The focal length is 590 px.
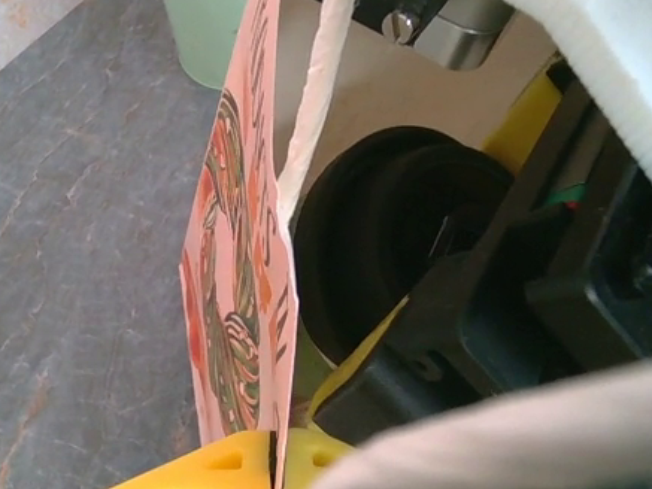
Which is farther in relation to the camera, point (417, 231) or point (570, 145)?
point (417, 231)

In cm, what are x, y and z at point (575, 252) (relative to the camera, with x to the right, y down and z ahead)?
(3.4, 0.1, 8.3)

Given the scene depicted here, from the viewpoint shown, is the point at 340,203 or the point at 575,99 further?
the point at 340,203

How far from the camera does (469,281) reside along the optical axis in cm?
9.2

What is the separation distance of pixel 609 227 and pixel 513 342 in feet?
0.069

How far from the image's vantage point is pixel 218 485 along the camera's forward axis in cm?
7.2

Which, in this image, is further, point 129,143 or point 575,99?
point 129,143

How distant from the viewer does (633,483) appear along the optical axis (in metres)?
0.110

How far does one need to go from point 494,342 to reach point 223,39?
1.312 ft

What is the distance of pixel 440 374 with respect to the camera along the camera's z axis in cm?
9.5

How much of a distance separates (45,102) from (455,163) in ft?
1.411

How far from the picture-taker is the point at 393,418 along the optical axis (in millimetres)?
101

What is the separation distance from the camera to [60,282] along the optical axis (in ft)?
1.318

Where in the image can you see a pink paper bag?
(239,257)

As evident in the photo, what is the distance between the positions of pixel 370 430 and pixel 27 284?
367 millimetres

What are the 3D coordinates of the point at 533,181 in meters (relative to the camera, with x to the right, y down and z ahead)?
(0.034, -0.011, 0.102)

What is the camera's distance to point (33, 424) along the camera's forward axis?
35.6 centimetres

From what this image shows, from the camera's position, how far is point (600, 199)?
8.8cm
